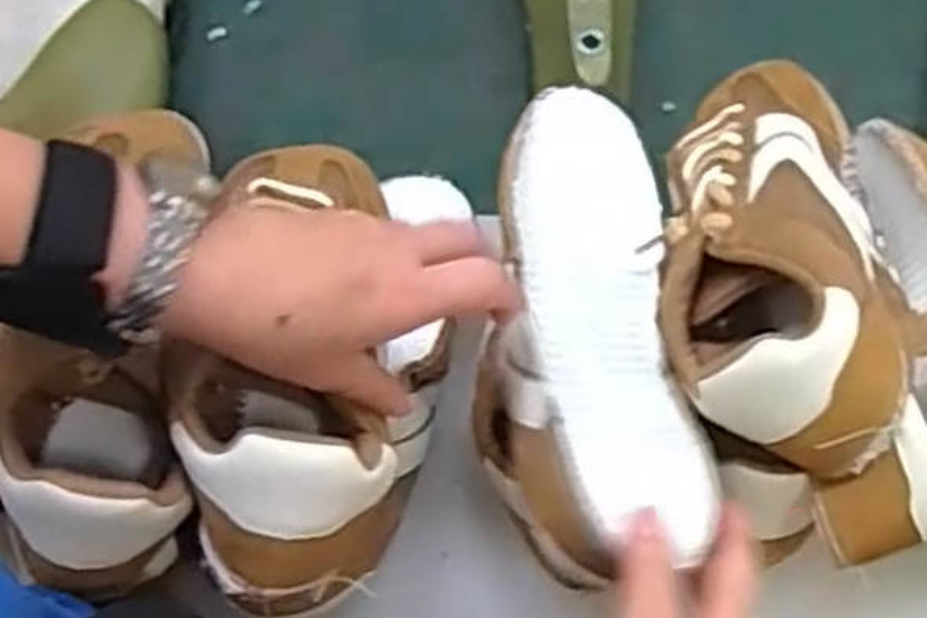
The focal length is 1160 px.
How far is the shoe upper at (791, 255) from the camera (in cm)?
51.2
